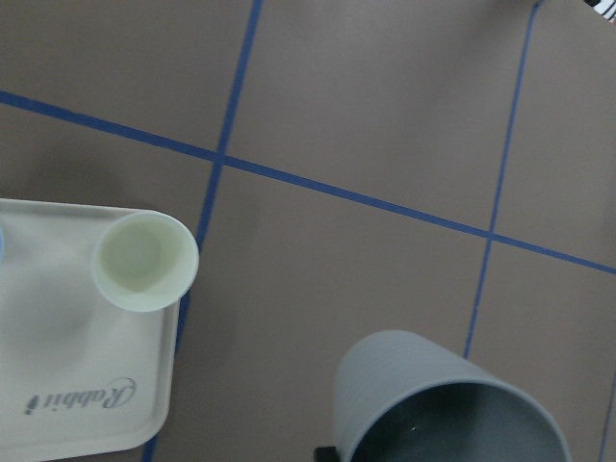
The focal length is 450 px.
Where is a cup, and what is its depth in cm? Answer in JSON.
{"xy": [146, 255], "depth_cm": 40.9}
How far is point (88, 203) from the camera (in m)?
0.393
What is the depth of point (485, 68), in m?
0.609
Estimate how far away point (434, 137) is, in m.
0.573
